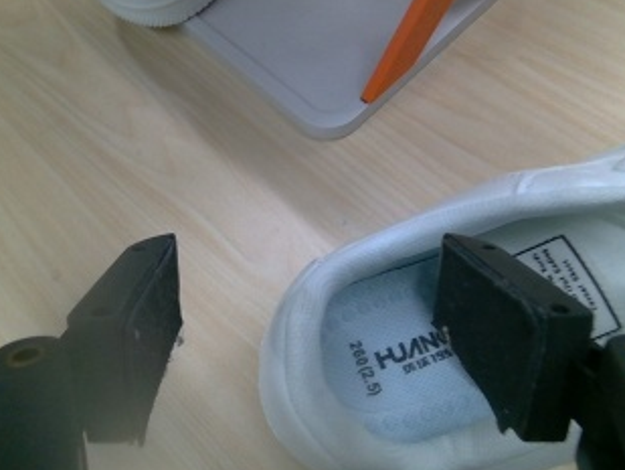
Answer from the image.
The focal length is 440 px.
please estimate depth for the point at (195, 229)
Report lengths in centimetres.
Depth: 23.9 cm.
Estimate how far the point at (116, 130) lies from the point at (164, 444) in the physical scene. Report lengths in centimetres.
18.2 cm or so.
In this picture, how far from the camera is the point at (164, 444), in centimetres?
20.3 cm.
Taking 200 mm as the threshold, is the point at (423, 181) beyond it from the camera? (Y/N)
Y
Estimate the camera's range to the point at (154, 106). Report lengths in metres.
Looks like 0.266 m.
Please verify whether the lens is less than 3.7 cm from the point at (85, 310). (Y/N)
N
